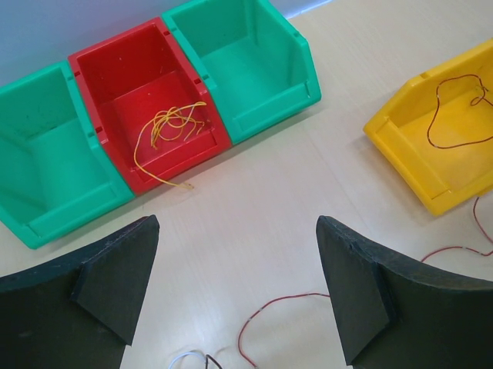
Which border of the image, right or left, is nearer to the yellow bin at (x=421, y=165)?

Right.

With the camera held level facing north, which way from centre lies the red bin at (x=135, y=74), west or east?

West.

